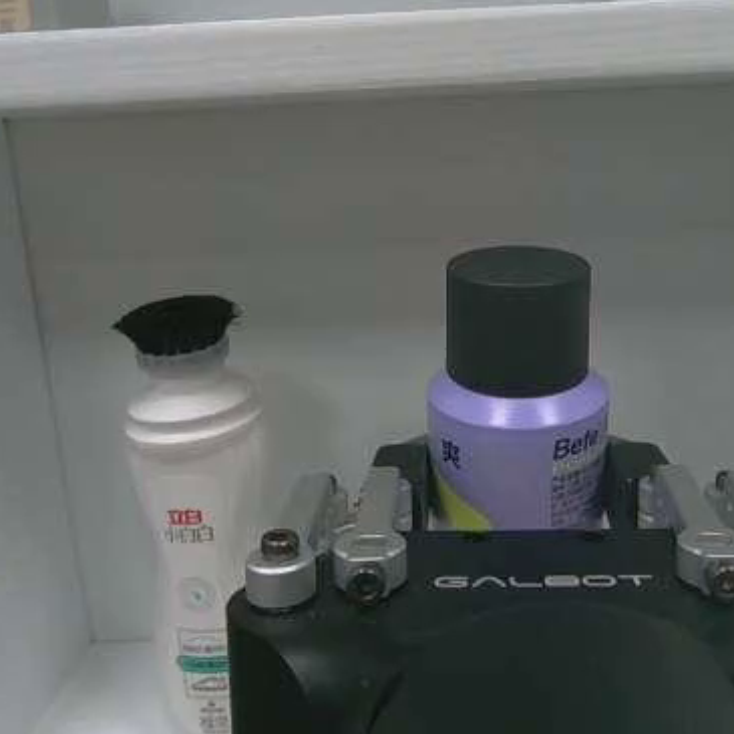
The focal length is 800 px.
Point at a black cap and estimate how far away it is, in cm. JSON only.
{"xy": [184, 324], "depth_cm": 23.1}
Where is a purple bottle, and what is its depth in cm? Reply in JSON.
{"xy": [515, 405], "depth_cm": 17.3}
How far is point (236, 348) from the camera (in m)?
0.289
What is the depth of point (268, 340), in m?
0.289
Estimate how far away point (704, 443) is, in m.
0.296
